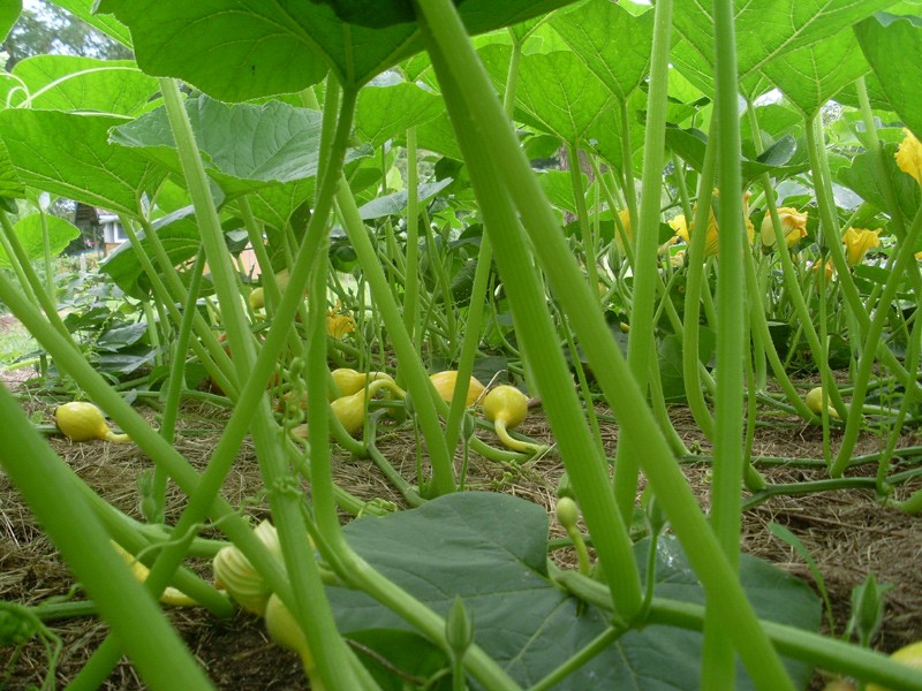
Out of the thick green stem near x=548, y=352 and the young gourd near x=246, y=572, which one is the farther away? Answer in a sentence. Of the thick green stem near x=548, y=352 and the young gourd near x=246, y=572, the more distant from the viewpoint is the young gourd.
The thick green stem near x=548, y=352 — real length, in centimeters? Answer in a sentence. Taking its longest dimension, the thick green stem near x=548, y=352 measures about 32.3 centimetres.
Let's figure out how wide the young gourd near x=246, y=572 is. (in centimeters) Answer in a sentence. The young gourd near x=246, y=572 measures 5.8 centimetres across.
